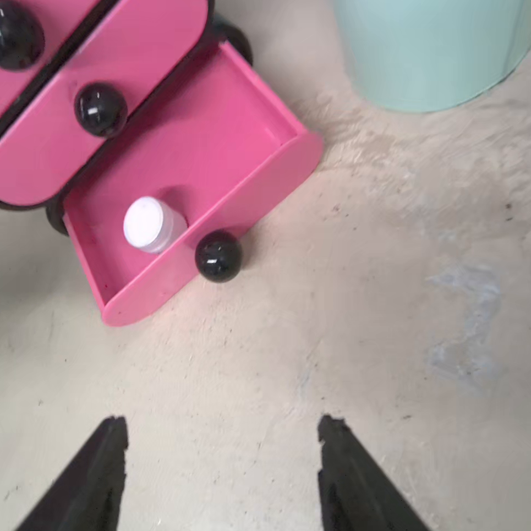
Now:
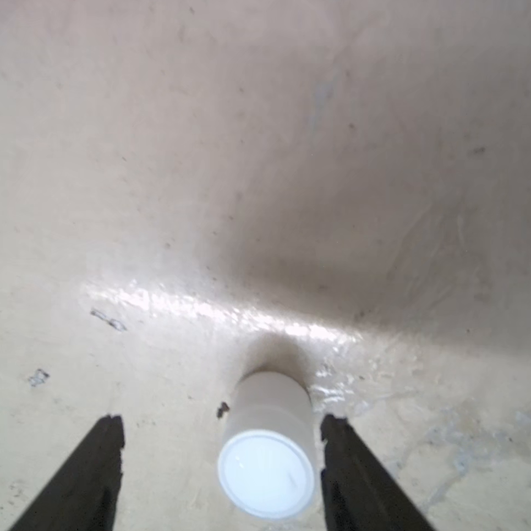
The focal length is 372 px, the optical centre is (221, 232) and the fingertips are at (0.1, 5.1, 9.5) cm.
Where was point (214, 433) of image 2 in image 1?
out of view
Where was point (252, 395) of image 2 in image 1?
out of view
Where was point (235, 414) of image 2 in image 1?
out of view
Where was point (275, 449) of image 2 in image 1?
out of view
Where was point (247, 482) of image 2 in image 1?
out of view
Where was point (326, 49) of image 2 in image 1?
[302, 351]
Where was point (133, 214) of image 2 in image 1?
[195, 456]
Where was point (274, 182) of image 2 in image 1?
[280, 436]
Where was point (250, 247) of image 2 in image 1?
[268, 486]
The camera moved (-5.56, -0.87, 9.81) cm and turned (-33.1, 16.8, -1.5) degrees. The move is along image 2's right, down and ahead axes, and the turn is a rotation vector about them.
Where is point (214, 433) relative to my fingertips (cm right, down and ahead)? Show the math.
Same point in image 1: out of view, so can't triangulate
Estimated depth ≈ 16.5 cm
Right of the camera ≈ -0.3 cm
Down from the camera ≈ 8.3 cm
Offset = (right, down, depth) - fingertips = (-0.3, 8.3, 16.5) - (0.1, 5.1, 9.5) = (-0.4, 3.2, 7.0) cm
Would the fingertips close on that exact spot? no
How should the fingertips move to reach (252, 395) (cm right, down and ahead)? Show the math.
Same point in image 1: out of view, so can't triangulate
Estimated depth ≈ 14.1 cm
Right of the camera ≈ 1.2 cm
Down from the camera ≈ 5.8 cm
Offset = (right, down, depth) - fingertips = (1.2, 5.8, 14.1) - (0.1, 5.1, 9.5) = (1.1, 0.7, 4.6) cm
Would the fingertips close on that exact spot? no
